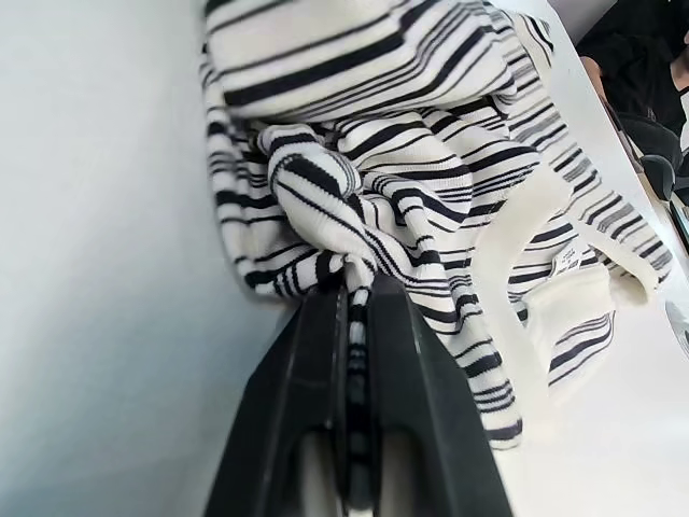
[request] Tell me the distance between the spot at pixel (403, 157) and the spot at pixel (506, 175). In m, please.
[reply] 0.048 meters
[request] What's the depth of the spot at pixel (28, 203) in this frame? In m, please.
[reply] 0.071 meters
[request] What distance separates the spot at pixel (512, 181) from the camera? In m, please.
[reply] 0.134 meters
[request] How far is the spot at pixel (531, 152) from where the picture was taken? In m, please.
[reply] 0.138 meters
